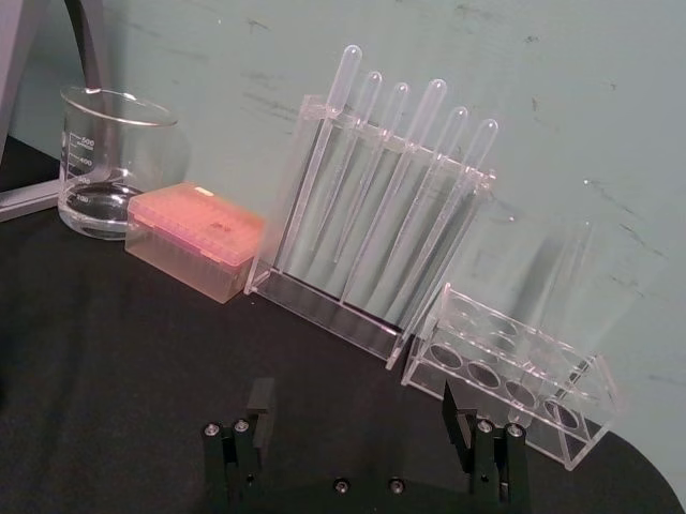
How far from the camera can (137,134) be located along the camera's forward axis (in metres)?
0.353

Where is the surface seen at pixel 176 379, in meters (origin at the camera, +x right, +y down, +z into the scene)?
(-0.111, 0.083, 0.285)

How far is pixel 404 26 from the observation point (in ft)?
1.121

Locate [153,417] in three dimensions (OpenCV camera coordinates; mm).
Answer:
(-114, 98, 255)

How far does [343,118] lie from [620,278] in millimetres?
275

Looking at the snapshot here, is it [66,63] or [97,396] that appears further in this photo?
[66,63]

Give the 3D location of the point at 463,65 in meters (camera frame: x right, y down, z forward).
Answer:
(0.100, -0.155, 0.339)

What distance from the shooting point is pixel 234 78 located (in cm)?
40.1

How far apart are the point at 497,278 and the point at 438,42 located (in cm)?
21.3

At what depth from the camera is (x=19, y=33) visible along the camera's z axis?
0.311 meters

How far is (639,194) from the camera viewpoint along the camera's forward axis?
13.18 inches

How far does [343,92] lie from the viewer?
37.1cm

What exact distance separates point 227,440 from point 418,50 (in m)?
0.327

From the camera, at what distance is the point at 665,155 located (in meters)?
0.320

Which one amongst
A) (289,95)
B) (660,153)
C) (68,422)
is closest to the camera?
(68,422)

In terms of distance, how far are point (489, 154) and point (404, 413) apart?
0.226 metres

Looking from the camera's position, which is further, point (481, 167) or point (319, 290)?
point (319, 290)

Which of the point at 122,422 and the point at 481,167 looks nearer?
the point at 122,422

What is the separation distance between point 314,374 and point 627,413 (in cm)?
31.0

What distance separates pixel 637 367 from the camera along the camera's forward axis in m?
0.385

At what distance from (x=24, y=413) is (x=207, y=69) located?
324 mm

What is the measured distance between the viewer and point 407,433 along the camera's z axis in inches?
12.40

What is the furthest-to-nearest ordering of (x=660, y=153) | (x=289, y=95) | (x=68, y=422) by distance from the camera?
(x=289, y=95), (x=660, y=153), (x=68, y=422)
